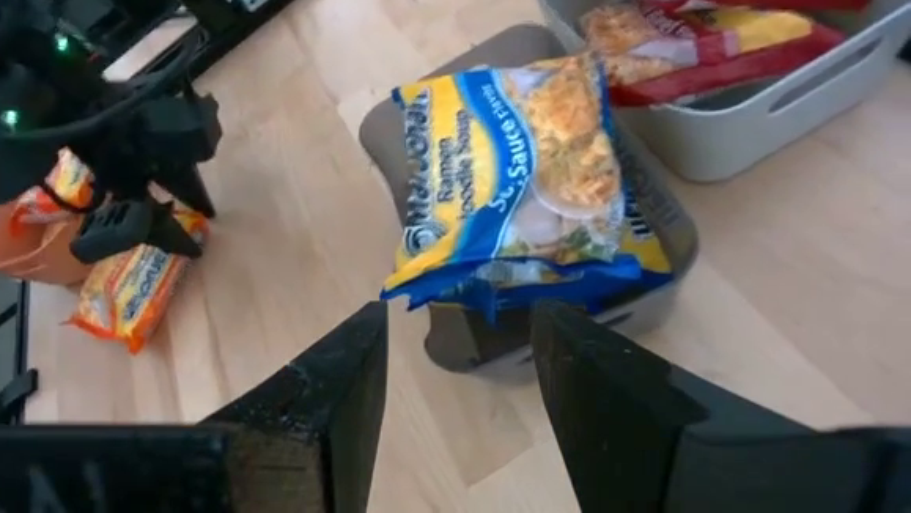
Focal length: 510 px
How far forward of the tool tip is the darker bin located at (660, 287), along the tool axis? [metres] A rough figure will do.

0.11 m.

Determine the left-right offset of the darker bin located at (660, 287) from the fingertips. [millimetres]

Right: 103 mm.

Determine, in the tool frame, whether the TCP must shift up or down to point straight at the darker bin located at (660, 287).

Down.

